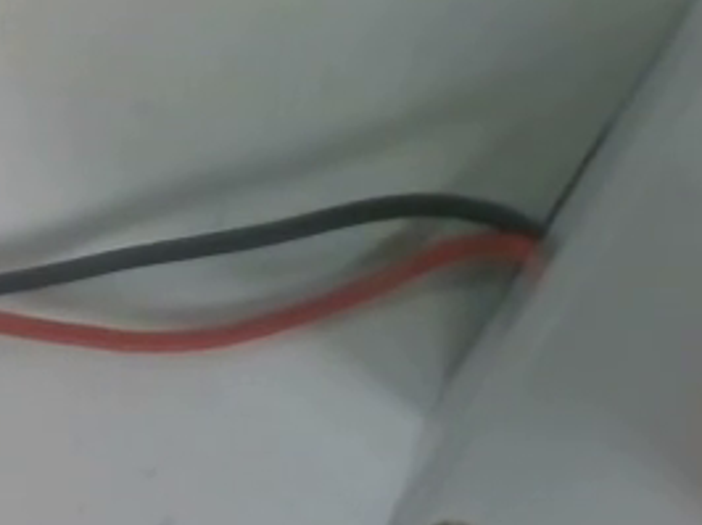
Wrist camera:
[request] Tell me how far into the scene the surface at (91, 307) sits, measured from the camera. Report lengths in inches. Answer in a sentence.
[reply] The surface at (91, 307) is at a depth of 8.6 in.
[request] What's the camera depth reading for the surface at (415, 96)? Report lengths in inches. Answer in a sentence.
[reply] In this image, the depth of the surface at (415, 96) is roughly 8.3 in.
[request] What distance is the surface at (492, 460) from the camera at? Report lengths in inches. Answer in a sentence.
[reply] The surface at (492, 460) appears at a camera distance of 5.7 in.
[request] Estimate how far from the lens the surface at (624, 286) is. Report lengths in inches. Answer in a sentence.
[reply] The camera's distance to the surface at (624, 286) comes out to 5.5 in.
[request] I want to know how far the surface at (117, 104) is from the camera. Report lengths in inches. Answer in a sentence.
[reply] The distance between the lens and the surface at (117, 104) is 8.5 in.
